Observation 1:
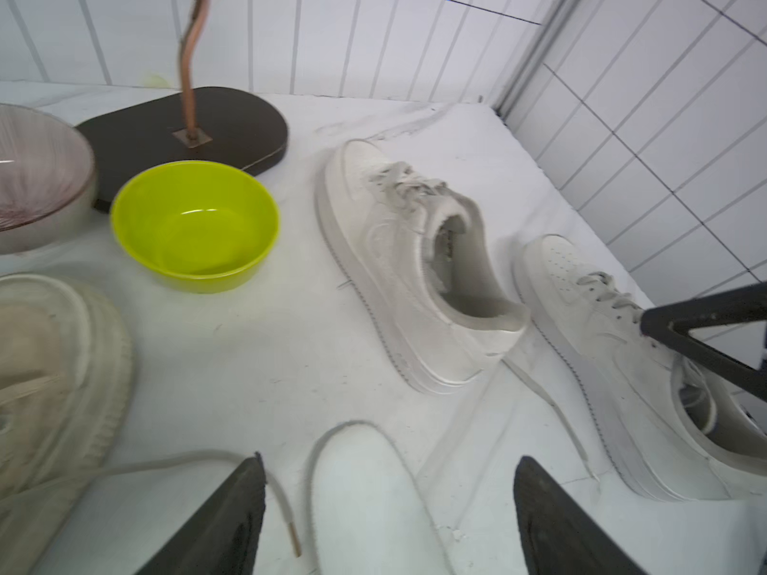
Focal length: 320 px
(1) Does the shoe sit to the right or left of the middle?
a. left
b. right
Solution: b
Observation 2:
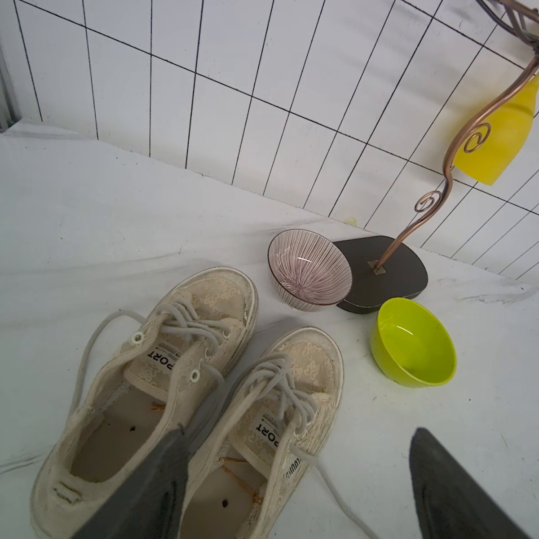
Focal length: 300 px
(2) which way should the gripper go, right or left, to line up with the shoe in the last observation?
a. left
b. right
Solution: a
